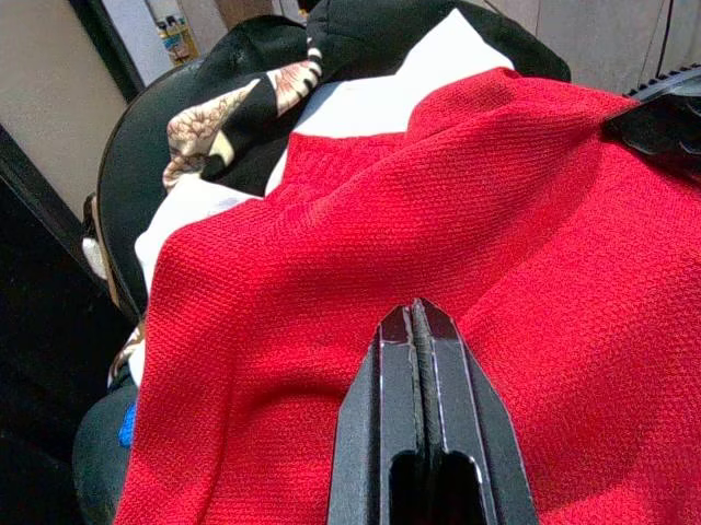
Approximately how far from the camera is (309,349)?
0.115 m

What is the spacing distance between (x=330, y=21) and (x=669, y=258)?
238 mm

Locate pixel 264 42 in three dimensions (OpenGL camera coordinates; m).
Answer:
(-0.066, 0.160, -0.326)

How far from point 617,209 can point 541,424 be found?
7.2cm

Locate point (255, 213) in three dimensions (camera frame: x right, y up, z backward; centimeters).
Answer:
(-3.0, 1.4, -13.6)

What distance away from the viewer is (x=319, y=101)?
272mm

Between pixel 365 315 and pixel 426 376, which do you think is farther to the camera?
pixel 365 315

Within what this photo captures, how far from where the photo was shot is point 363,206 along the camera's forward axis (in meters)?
0.119

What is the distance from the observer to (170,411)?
0.376 ft

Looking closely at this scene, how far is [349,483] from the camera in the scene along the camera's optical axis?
0.063 meters

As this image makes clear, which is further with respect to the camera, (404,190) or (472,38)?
(472,38)

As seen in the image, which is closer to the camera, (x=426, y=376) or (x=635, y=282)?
(x=426, y=376)

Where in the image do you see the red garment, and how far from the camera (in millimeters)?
(330,219), 119 millimeters

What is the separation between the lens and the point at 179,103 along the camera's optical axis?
0.334m

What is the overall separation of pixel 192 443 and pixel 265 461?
0.066 feet

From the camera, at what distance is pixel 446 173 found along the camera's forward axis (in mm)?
124

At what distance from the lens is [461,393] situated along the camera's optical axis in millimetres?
73

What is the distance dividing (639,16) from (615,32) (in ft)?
0.234
